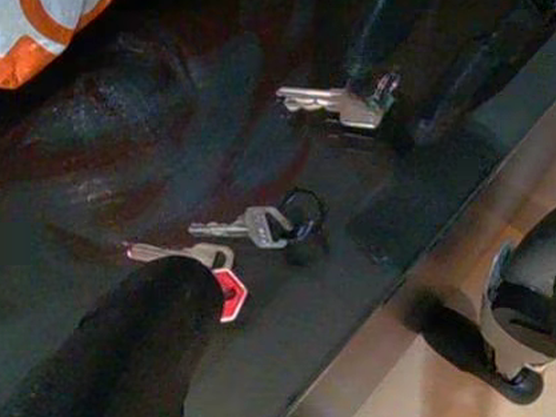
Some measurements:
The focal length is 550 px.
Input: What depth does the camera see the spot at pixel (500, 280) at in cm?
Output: The spot at pixel (500, 280) is at a depth of 44.8 centimeters.
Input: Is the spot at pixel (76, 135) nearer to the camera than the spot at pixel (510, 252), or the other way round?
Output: Of the spot at pixel (510, 252) and the spot at pixel (76, 135), the lower depth value goes to the spot at pixel (76, 135).
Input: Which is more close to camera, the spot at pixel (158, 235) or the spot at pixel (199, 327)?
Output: Checking the spot at pixel (158, 235) against the spot at pixel (199, 327), the one with less depth is the spot at pixel (199, 327).
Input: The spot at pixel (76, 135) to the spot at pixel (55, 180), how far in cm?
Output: Going straight from the spot at pixel (76, 135) to the spot at pixel (55, 180) covers 2.4 centimeters.
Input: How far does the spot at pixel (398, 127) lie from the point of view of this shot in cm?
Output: The spot at pixel (398, 127) lies at roughly 24.2 centimeters from the camera.
